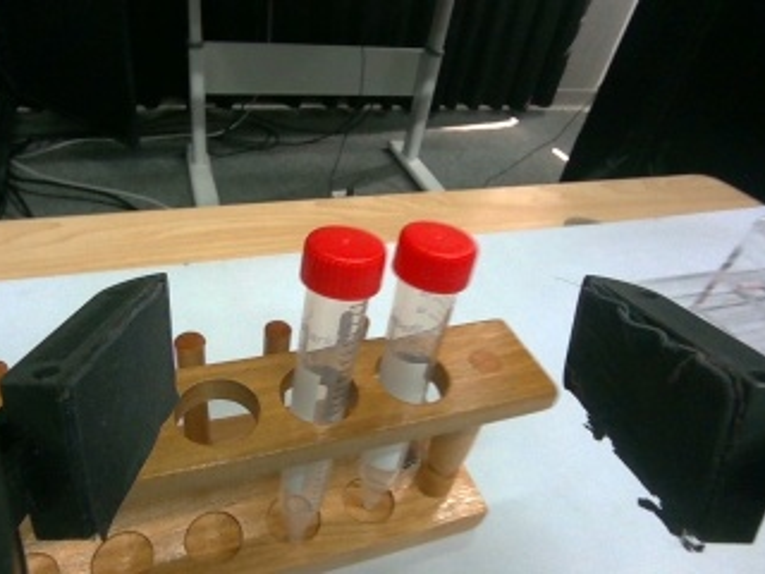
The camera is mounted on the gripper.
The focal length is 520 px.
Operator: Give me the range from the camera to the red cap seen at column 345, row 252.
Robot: The red cap seen at column 345, row 252 is at a depth of 12.5 centimeters.
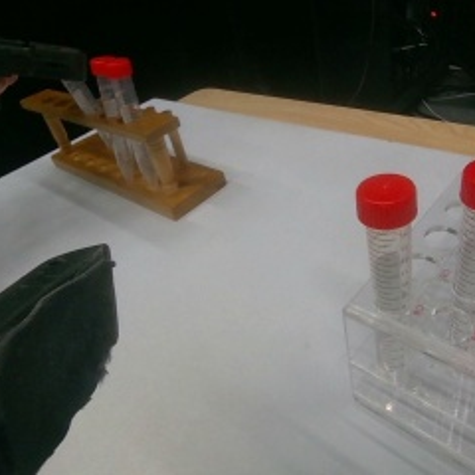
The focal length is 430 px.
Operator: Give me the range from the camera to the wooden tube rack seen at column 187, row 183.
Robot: The wooden tube rack seen at column 187, row 183 is at a depth of 40.7 centimeters.
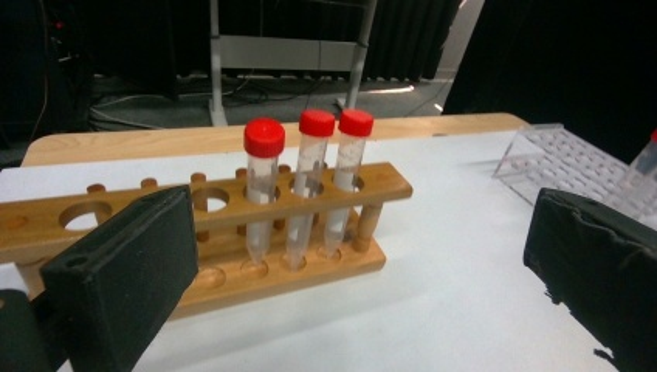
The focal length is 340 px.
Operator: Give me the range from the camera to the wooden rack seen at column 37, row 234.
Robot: The wooden rack seen at column 37, row 234 is at a depth of 15.5 centimeters.
